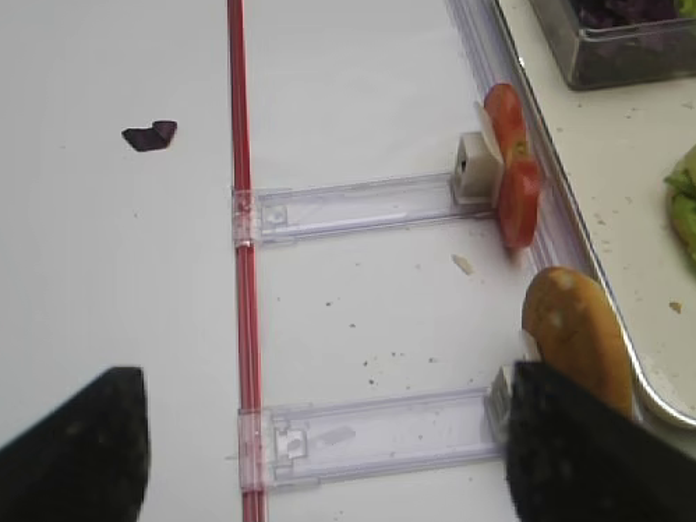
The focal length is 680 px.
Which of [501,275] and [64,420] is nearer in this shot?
[64,420]

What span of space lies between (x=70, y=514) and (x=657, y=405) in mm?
294

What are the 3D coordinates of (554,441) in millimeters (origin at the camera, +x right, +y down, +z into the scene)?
(30, 26, 101)

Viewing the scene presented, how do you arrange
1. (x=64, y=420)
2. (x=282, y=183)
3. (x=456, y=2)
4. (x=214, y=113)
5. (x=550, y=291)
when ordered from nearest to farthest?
1. (x=64, y=420)
2. (x=550, y=291)
3. (x=282, y=183)
4. (x=214, y=113)
5. (x=456, y=2)

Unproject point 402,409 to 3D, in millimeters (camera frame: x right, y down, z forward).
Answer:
(27, 74, 341)

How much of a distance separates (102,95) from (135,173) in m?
0.081

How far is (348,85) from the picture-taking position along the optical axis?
18.38 inches

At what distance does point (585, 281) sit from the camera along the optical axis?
27.7 centimetres

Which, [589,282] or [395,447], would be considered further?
[395,447]

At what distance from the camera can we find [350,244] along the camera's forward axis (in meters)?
0.396

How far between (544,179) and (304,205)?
142mm

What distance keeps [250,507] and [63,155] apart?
263 millimetres

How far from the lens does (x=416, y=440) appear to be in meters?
0.332

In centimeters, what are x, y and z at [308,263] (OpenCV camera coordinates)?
(-2.2, 0.1, 39.0)

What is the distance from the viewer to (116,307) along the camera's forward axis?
1.242 ft

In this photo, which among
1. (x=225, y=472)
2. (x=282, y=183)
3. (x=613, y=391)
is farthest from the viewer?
(x=282, y=183)

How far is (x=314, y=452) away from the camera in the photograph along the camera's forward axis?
0.331 meters

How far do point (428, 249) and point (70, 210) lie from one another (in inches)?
8.69

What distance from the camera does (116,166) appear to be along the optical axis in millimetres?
436

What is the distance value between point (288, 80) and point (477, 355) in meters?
0.236

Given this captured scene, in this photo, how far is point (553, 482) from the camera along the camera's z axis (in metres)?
0.102

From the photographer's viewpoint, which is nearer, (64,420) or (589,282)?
(64,420)

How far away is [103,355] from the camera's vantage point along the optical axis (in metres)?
0.363
